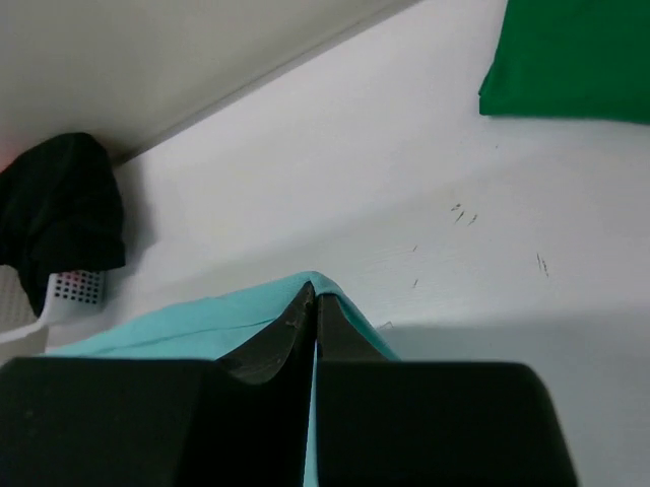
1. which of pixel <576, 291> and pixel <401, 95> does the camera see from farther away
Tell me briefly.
Looks like pixel <401, 95>.
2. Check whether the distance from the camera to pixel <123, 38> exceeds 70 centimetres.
no
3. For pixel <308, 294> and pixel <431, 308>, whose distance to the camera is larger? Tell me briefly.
Pixel <431, 308> is further away.
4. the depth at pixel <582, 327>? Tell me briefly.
The camera is 32.3 centimetres from pixel <582, 327>.
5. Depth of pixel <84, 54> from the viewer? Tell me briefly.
About 56.1 centimetres.
